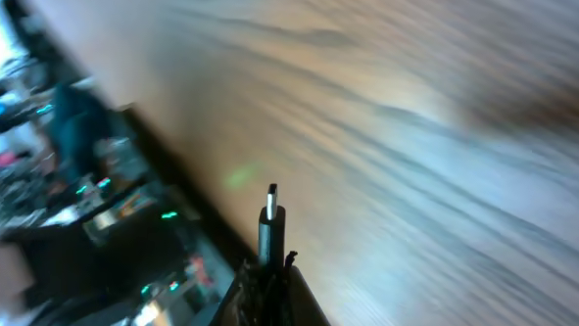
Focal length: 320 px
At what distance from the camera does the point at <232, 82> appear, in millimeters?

186 mm

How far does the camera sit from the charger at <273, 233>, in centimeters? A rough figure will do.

9 cm

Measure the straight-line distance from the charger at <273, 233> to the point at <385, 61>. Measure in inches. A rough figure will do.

3 in

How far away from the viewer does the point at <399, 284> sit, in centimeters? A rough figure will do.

16 cm

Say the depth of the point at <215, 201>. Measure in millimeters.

287 mm

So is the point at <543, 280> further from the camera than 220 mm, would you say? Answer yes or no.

no

